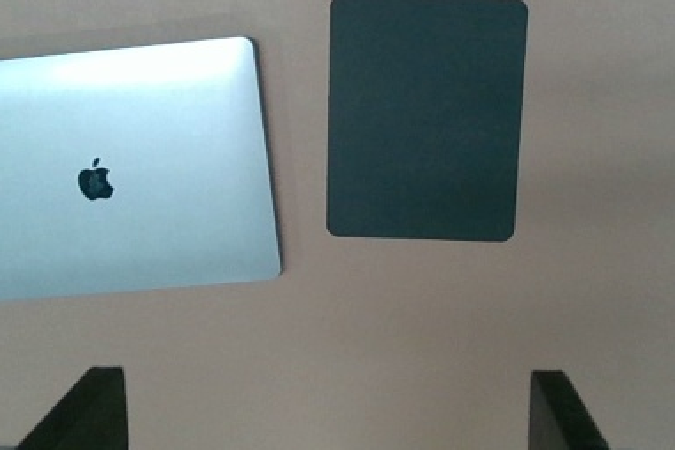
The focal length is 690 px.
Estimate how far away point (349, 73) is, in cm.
58.1
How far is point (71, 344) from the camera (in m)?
0.630
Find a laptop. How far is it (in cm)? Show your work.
Pixel: (84, 172)
Endpoints: (79, 54), (102, 290)
Size in the image = √((102 - 79)² + (290 - 54)²) = 237 px
Real size ≈ 21.1 cm
Distance from the camera = focal length × real size / size in the image = 690 × 21.1 / 237 = 61.4 cm
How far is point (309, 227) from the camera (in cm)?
60.7
